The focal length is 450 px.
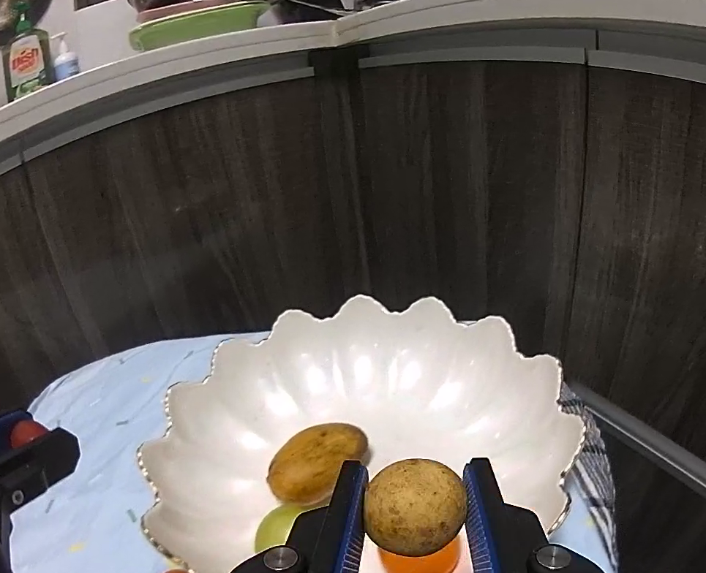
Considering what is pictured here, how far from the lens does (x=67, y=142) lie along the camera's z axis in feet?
1.462

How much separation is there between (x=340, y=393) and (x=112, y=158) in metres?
0.400

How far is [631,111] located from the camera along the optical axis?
0.273 m

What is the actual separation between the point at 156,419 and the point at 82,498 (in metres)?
0.109

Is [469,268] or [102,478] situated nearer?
[102,478]

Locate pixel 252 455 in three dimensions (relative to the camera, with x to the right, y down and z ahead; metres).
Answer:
(-0.081, 0.127, 0.325)

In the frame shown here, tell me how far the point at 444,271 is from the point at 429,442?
11.10 inches

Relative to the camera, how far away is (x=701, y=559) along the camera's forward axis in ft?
0.953

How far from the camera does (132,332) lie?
1.868 ft

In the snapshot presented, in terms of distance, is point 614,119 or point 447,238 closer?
point 614,119

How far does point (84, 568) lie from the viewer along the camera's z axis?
24.7cm

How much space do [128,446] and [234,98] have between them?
0.427 m

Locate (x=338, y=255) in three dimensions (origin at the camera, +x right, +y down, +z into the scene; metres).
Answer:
(-0.023, -0.049, 0.706)

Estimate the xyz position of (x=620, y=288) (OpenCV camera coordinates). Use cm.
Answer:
(22.4, -0.5, 33.3)

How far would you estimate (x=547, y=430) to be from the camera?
25.3 centimetres

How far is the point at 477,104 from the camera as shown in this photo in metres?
0.411

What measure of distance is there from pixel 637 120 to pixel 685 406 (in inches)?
9.53

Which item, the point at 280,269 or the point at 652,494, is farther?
the point at 280,269

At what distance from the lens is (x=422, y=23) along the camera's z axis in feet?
1.336

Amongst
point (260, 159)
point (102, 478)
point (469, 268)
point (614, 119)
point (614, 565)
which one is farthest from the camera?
point (260, 159)

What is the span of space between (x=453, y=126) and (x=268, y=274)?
34.0 centimetres

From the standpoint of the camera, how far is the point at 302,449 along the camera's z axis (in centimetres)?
28.0

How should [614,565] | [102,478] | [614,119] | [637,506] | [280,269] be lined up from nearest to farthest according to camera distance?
[614,565] < [614,119] < [102,478] < [637,506] < [280,269]
